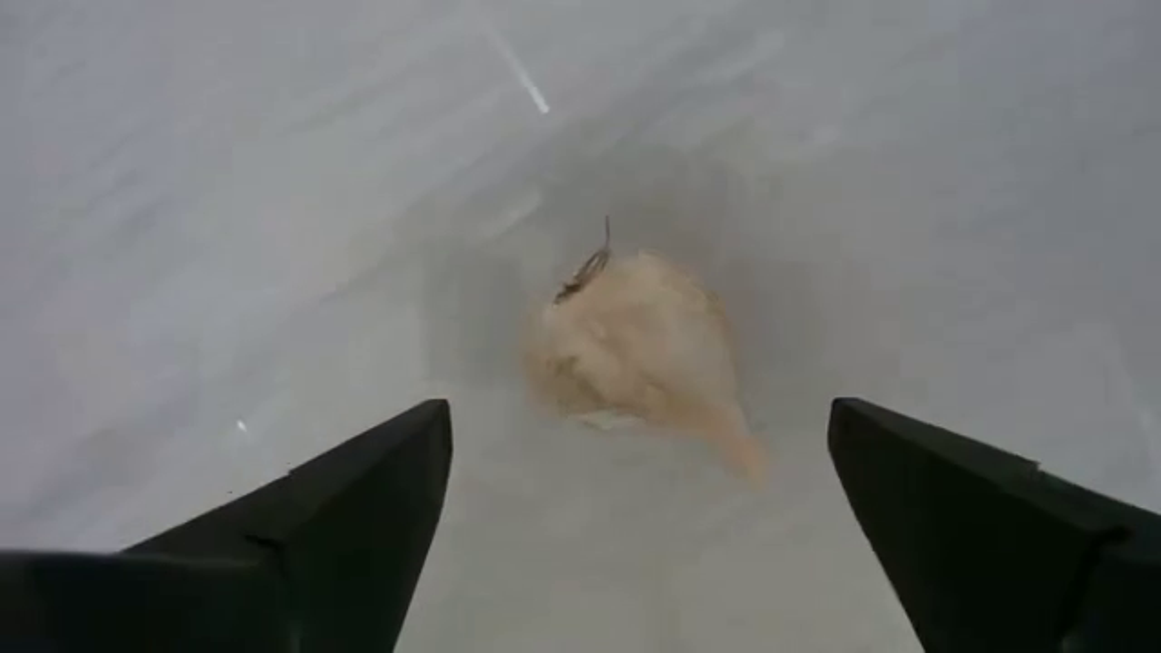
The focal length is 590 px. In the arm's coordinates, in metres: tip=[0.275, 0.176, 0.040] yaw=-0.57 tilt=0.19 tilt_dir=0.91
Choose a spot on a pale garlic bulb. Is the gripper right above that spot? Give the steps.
Pale garlic bulb: at (630, 338)
Where the gripper would land: (632, 410)
Error right in the image ≈ -0.001 m
Error up in the image ≈ 0.016 m
Image right, in the arm's axes = (cos(yaw), sin(yaw)) = (cos(-0.57), sin(-0.57)) = (0.842, -0.540)
Image up, in the arm's axes = (-sin(yaw), cos(yaw)) = (0.540, 0.842)
Move = error right · image right + error up · image up = -0.001 · (0.842, -0.540) + 0.016 · (0.540, 0.842) = (0.008, 0.014) m
Goal = tip + move = (0.275, 0.176) + (0.008, 0.014) = (0.283, 0.190) m
Distance to move = √(0.008² + 0.014²) = 0.016 m
Lined up (within 0.02 m)? 0.016 < 0.02, so yes
